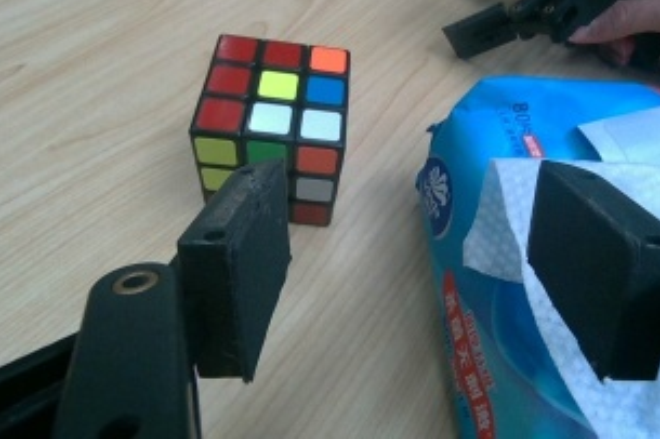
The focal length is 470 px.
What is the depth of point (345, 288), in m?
0.199
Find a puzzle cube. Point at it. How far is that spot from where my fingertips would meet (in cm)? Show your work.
Where the fingertips would meet: pixel (408, 211), depth ≈ 11.4 cm
Puzzle cube: pixel (273, 98), depth ≈ 17.9 cm
Forward = object depth − fingertip depth = 17.9 − 11.4 = 6.5 cm
Right of the fingertips ≈ -4.5 cm
Down from the fingertips ≈ -3.9 cm
Total distance = √(forward² + right² + down²) = √(6.5² + (-4.5)² + (-3.9)²) = 8.8 cm
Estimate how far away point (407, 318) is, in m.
0.195
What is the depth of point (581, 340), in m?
0.085
